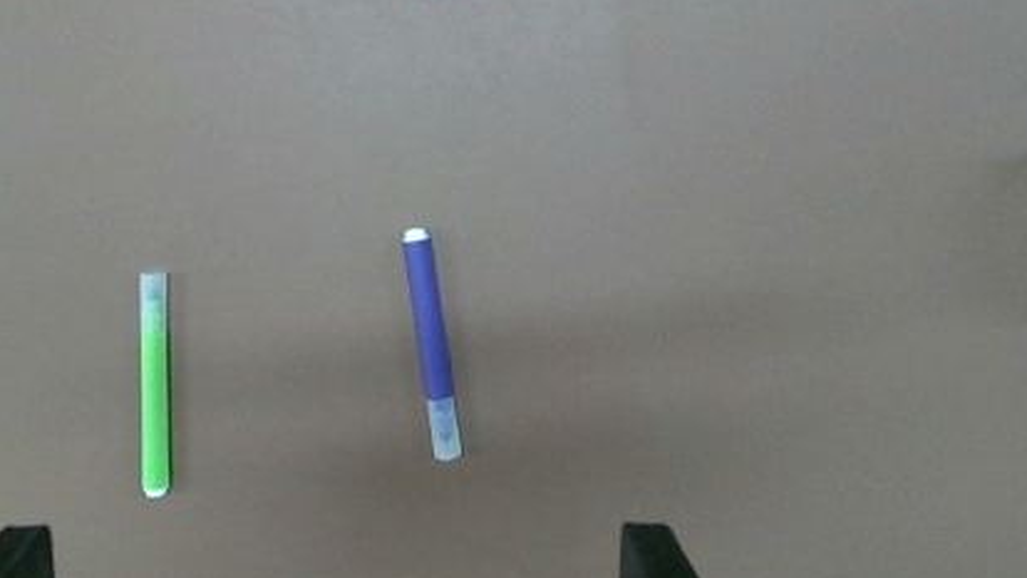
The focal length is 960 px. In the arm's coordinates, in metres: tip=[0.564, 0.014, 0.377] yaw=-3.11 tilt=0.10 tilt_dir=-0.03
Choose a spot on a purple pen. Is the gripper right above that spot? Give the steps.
Purple pen: at (417, 241)
Spot straight below the gripper: (447, 238)
Error right in the picture ≈ -0.016 m
Error up in the picture ≈ -0.001 m
Picture right, in the arm's axes = (cos(yaw), sin(yaw)) = (cos(-3.11), sin(-3.11)) = (-1.000, -0.032)
Picture up, in the arm's axes = (-sin(yaw), cos(yaw)) = (0.032, -1.000)
Move = error right · picture right + error up · picture up = -0.016 · (-1.000, -0.032) + (-0.001) · (0.032, -1.000) = (0.016, 0.002) m
New position = tip + move = (0.564, 0.014) + (0.016, 0.002) = (0.580, 0.016) m
Distance to move = √(0.016² + 0.002²) = 0.016 m
Lined up (within 0.02 m)? 0.016 < 0.02, so yes
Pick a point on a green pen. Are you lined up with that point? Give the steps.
Green pen: at (152, 284)
Spot straight below the gripper: (447, 238)
Error right in the picture ≈ -0.170 m
Error up in the picture ≈ -0.025 m
Picture right, in the arm's axes = (cos(yaw), sin(yaw)) = (cos(-3.11), sin(-3.11)) = (-1.000, -0.032)
Picture up, in the arm's axes = (-sin(yaw), cos(yaw)) = (0.032, -1.000)
Move = error right · picture right + error up · picture up = -0.170 · (-1.000, -0.032) + (-0.025) · (0.032, -1.000) = (0.169, 0.030) m
New position = tip + move = (0.564, 0.014) + (0.169, 0.030) = (0.733, 0.044) m
Distance to move = √(0.169² + 0.030²) = 0.172 m
Lined up (within 0.02 m)? 0.172 ≥ 0.02, so no
